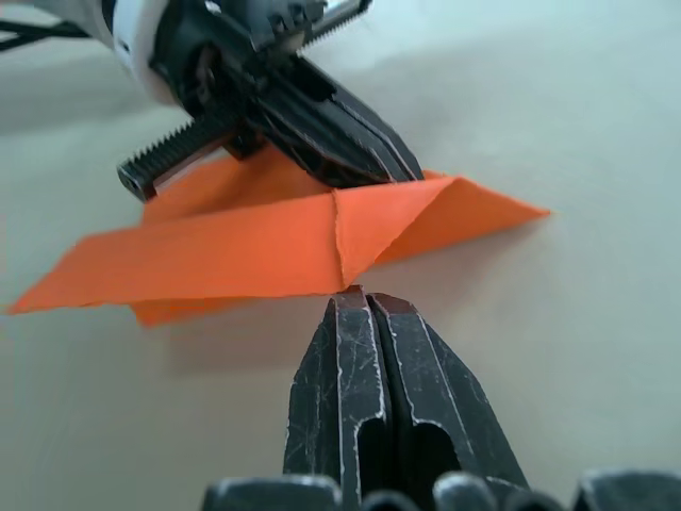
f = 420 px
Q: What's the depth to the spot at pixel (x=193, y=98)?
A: I'd estimate 146 mm.
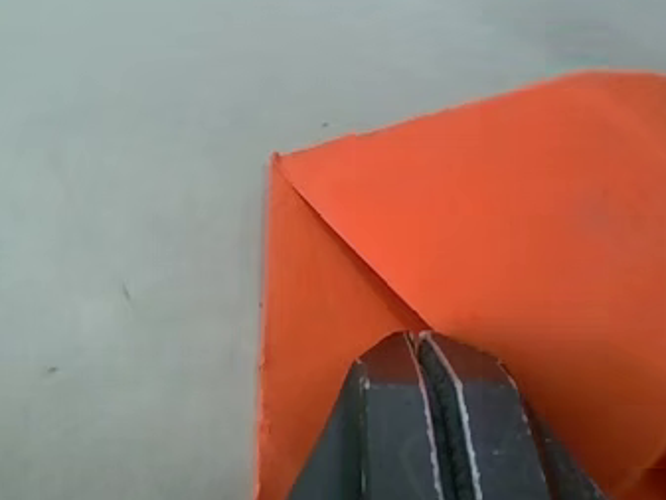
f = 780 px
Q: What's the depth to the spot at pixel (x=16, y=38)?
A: I'd estimate 161 mm.
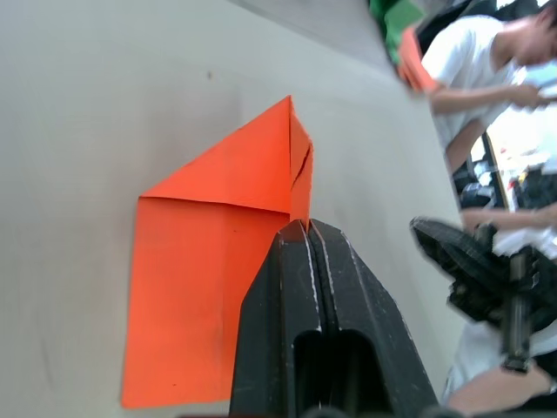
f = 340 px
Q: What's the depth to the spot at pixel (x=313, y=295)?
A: I'd estimate 63 mm.
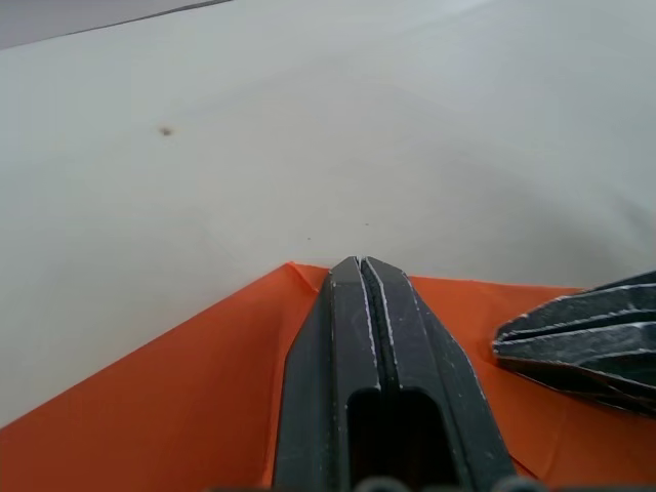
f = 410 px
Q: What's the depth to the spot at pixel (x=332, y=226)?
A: I'd estimate 128 mm.
